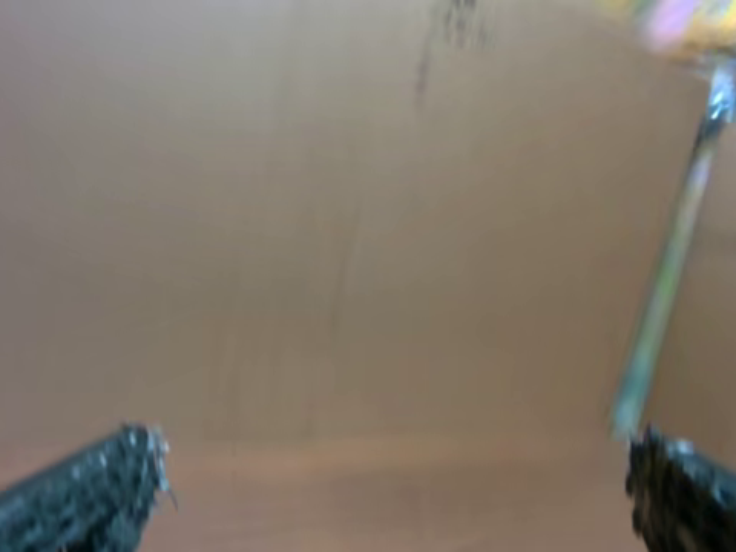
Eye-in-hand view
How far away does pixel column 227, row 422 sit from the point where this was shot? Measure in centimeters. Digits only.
66.7
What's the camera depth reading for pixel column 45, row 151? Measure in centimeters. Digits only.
53.7
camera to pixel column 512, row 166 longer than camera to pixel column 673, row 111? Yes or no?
no
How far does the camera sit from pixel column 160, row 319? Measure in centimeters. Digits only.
61.0
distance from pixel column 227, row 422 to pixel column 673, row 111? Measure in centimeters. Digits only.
98.3
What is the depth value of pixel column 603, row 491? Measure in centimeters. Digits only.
73.5
